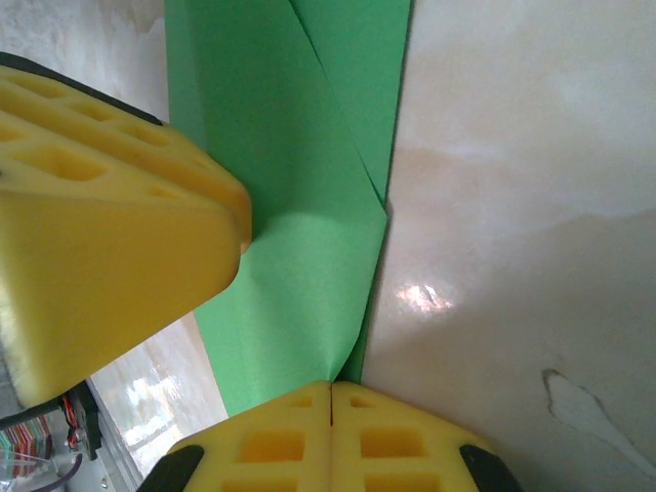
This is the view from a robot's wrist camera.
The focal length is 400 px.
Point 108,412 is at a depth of 319 millimeters.
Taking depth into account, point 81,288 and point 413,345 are 56 millimeters apart.
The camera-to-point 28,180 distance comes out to 52 millimeters.
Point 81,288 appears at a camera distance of 57 millimeters.
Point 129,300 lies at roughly 64 millimeters from the camera.
